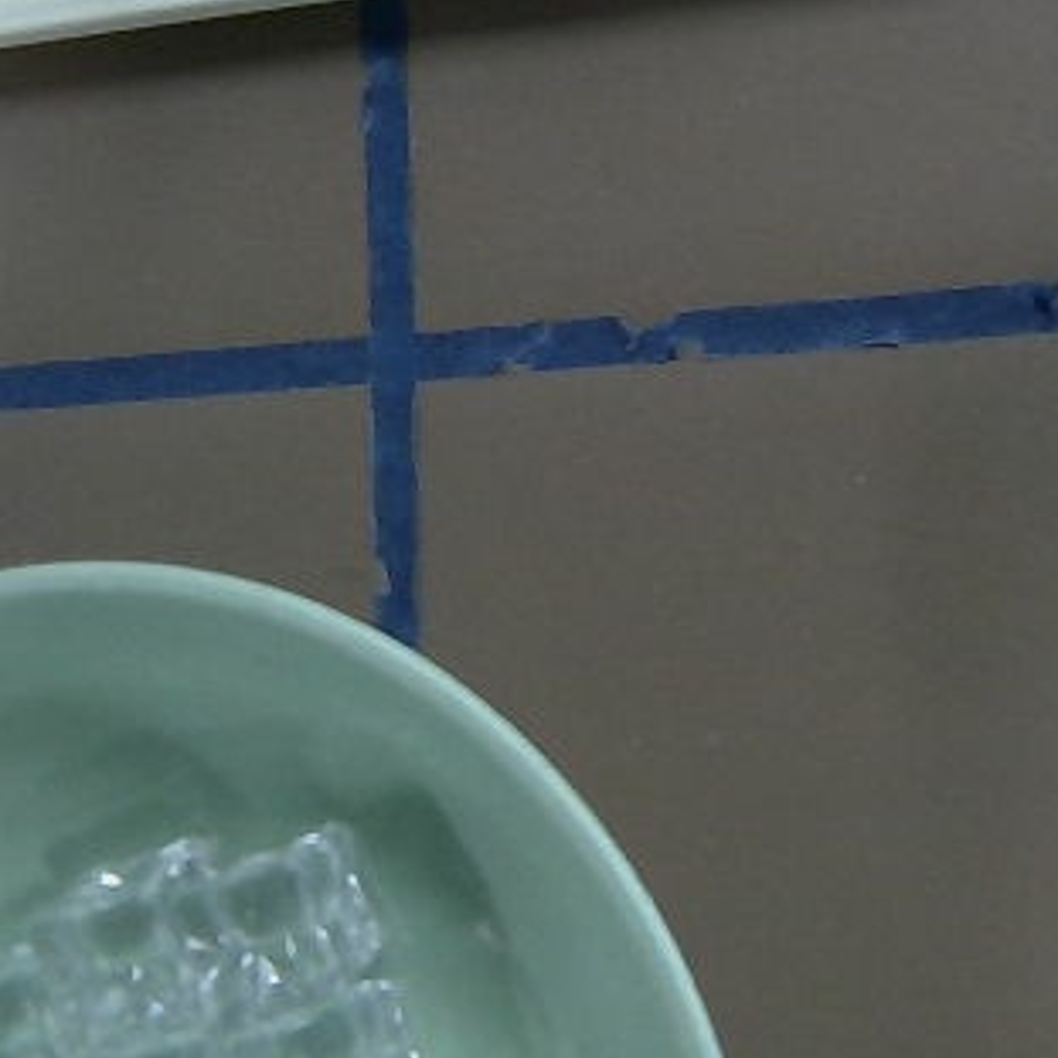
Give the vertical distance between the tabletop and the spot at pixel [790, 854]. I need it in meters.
roughly 0.000 m
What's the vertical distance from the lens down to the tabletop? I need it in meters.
roughly 0.313 m
